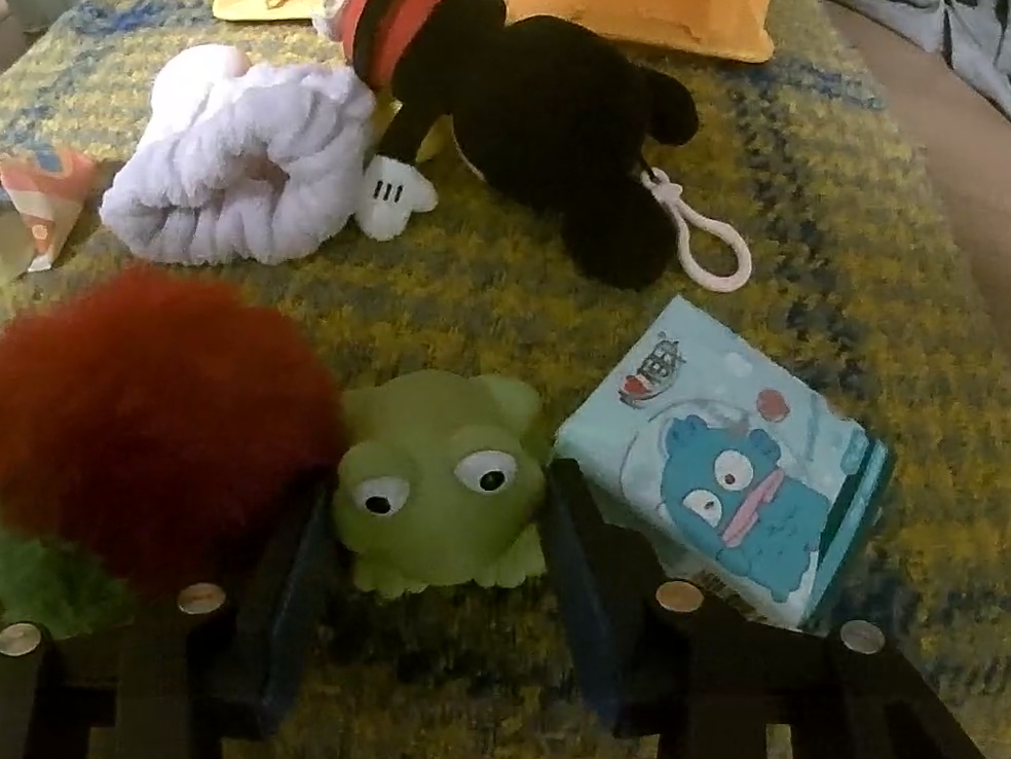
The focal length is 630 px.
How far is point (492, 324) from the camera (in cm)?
17.8
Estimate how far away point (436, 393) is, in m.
0.126
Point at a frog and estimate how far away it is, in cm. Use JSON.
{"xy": [444, 493], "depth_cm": 10.4}
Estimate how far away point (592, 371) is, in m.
0.167
